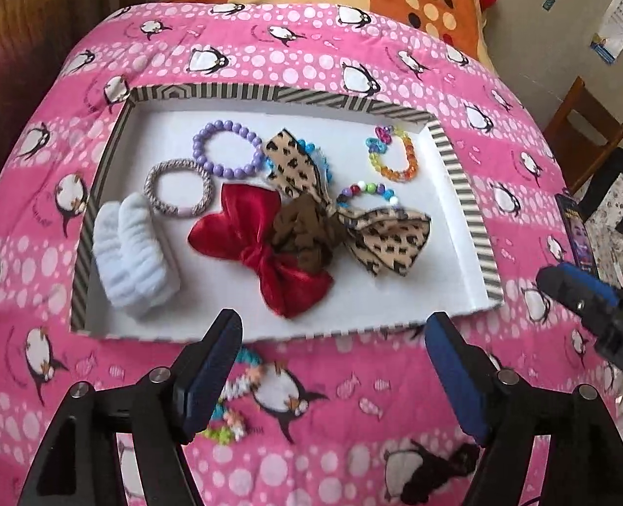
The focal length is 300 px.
Seen from the camera, the red bow at (263, 250) lies at a depth of 207 millimetres.
A string stretched from the leopard bow at (380, 235) to the dark scrunchie at (440, 468) would measure 203 millimetres.
The Euclidean distance from the red bow at (263, 250) to pixel (451, 423) measures 209 millimetres.
Along the depth axis, pixel (168, 186) lies beyond the white scrunchie at (132, 255) by 66 millimetres.
From the look of it, the dark scrunchie at (440, 468) is 187 millimetres from the camera.
The 3D distance between the white scrunchie at (132, 255) and pixel (523, 170) comes to 491 millimetres.
